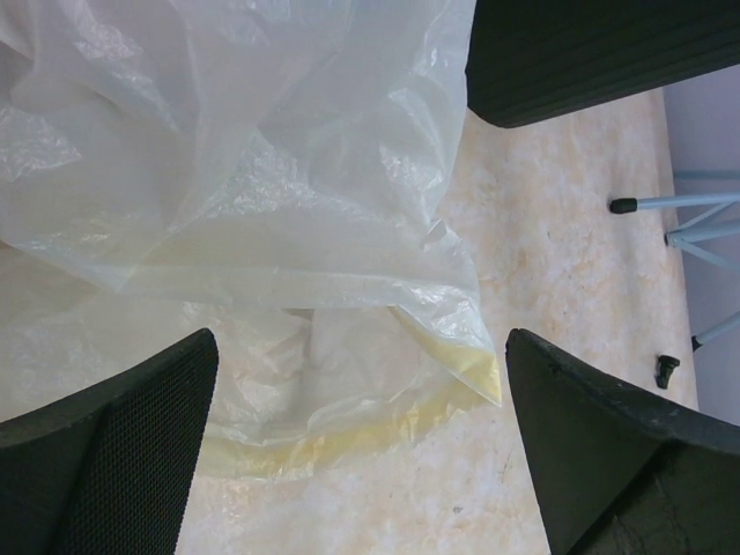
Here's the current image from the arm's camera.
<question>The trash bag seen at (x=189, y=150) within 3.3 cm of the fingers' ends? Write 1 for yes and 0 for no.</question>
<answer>0</answer>
